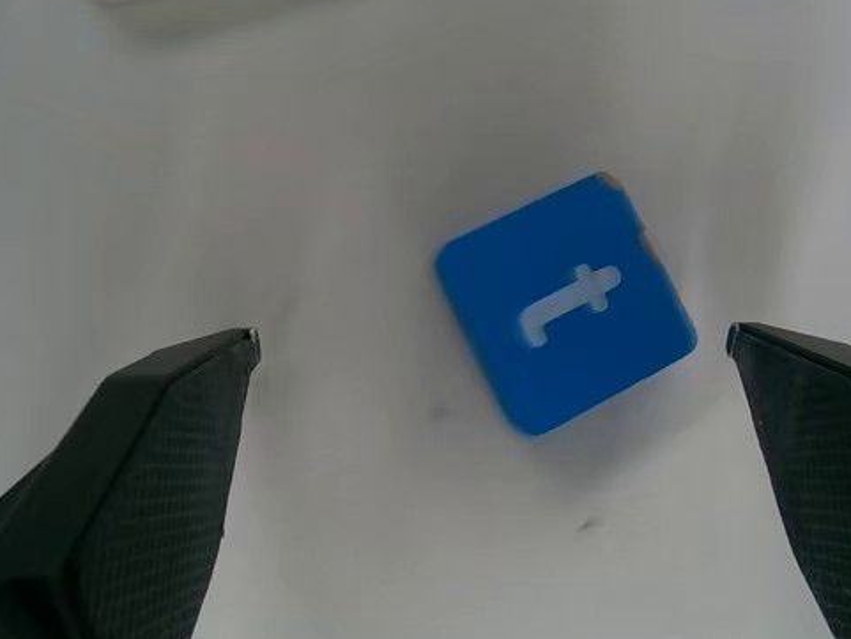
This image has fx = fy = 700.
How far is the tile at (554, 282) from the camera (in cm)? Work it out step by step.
True size ≈ 3.1 cm
Endpoints: (519, 211), (611, 395)
Size in the image = sqrt((611 - 519)^2 + (395 - 211)^2) = 206 px
Depth = focal length * true size / size in the image = 700 * 3.1 / 206 = 10.5 cm
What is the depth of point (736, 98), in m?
0.129
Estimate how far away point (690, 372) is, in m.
0.118
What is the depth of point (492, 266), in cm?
10.6
